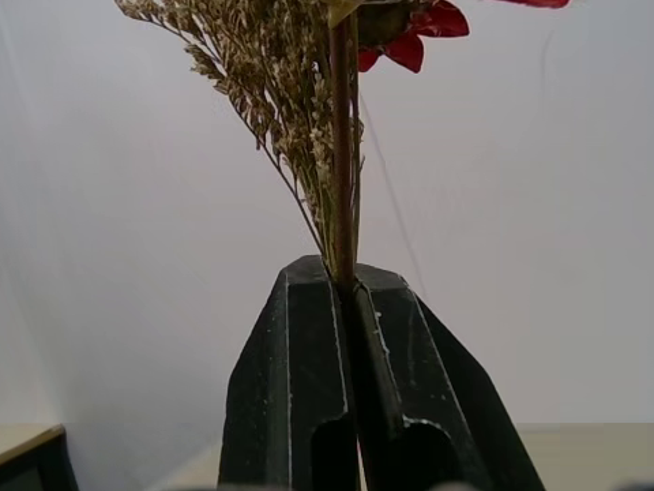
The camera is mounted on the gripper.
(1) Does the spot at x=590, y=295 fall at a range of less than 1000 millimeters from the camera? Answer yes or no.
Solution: yes
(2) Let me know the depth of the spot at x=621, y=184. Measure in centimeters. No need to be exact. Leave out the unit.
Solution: 49
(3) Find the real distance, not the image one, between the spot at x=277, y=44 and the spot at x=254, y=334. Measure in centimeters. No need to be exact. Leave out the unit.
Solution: 5
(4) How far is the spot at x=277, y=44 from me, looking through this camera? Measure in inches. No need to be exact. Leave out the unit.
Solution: 4
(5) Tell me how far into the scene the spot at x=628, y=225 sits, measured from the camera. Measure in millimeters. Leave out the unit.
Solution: 493
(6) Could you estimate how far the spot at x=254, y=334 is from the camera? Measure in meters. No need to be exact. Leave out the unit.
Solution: 0.07
